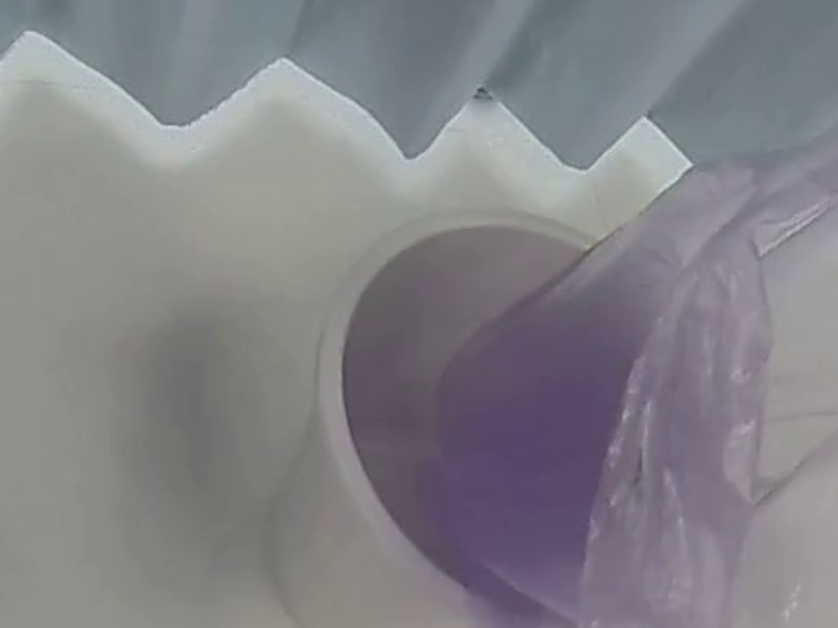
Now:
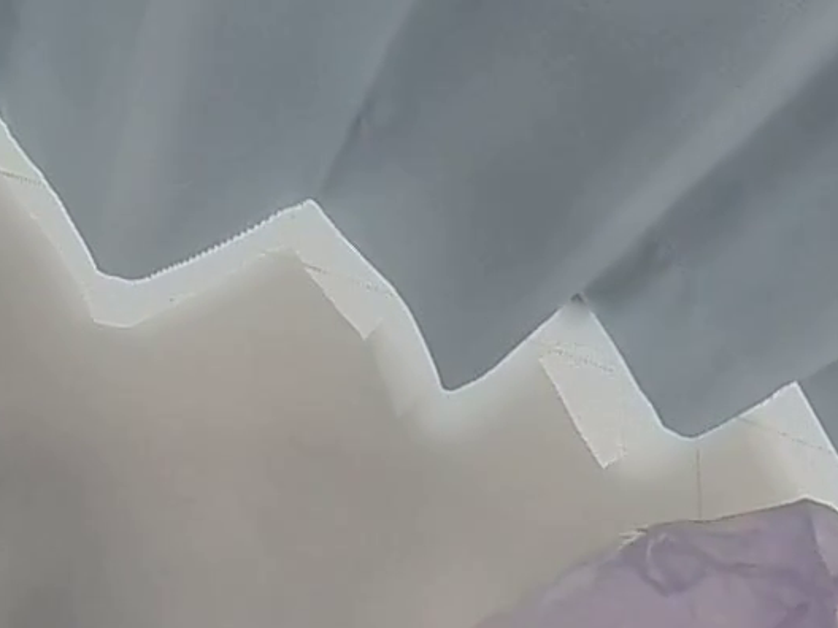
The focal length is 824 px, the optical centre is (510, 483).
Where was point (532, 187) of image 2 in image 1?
[439, 1]
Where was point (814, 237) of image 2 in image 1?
[624, 1]
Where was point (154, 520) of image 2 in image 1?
[239, 276]
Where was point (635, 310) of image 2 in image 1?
[523, 86]
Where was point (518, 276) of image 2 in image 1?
[442, 59]
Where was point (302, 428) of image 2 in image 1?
[317, 207]
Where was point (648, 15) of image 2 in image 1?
out of view
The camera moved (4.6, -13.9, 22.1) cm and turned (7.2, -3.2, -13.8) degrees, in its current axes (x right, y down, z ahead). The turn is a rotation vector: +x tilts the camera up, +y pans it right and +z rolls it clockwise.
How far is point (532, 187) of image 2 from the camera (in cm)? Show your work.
Match in image 1: (439, 1)
Lens distortion: too large to triangulate
Estimated depth ~ 33.9 cm
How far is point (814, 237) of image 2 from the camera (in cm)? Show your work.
Match in image 1: (624, 1)
Lens distortion: too large to triangulate
Estimated depth ~ 39.9 cm
